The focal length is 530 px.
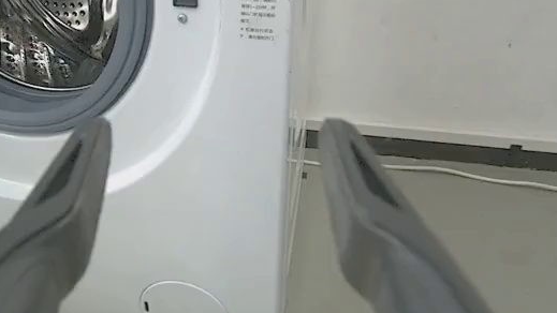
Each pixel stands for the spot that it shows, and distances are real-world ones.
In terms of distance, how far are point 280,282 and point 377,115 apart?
0.551 m

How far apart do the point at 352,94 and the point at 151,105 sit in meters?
0.606

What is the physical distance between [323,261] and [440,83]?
40.6 centimetres

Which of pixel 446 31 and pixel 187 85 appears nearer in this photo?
pixel 187 85

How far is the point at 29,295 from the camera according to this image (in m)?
0.072

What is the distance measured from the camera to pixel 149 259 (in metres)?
0.608

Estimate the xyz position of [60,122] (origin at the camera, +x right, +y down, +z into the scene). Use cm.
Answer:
(-23.4, -3.6, 54.1)

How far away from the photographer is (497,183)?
3.478 ft

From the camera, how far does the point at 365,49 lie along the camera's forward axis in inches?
39.37

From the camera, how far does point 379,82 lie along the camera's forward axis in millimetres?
1032

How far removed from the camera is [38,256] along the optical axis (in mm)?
76

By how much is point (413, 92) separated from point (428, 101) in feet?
0.109

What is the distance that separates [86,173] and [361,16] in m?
0.930

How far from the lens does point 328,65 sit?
102.6 centimetres

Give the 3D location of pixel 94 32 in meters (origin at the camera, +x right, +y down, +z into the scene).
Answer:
(-0.318, -0.215, 0.867)

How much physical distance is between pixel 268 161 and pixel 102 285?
11.47 inches

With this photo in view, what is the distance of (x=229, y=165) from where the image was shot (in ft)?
1.705

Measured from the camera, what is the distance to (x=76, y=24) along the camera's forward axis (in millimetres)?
863

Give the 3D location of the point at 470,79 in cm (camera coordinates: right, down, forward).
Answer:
(34.5, -14.3, 101.0)
